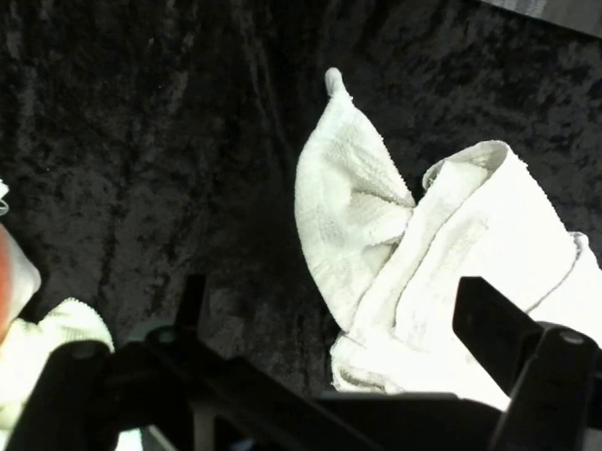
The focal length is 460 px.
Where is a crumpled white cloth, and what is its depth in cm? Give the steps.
Location: (490, 250)
Opposite edges: (296, 224), (595, 258)
Size in pixels = √((595 - 296)² + (258 - 224)²) = 301 px
Real size ≈ 17.8 cm
Distance from the camera = focal length · real size / size in pixels = 460 · 17.8 / 301 = 27.2 cm
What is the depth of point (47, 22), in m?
0.27
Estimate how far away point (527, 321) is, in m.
0.13
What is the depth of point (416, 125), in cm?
30.3
